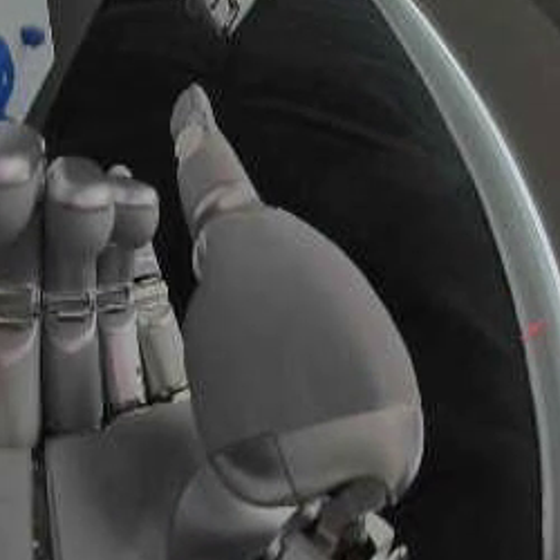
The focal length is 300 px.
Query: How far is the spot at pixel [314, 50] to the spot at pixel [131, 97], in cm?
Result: 97.5 centimetres
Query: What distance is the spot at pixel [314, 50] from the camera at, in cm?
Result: 135.9 centimetres
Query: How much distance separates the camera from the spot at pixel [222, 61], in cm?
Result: 105.9 centimetres
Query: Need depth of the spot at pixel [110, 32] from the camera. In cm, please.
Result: 87.7 centimetres
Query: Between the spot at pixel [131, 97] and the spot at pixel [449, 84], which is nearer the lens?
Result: the spot at pixel [131, 97]
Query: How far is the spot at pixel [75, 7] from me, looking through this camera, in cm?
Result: 30.1 centimetres
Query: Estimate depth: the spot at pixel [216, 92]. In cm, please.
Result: 98.0 centimetres
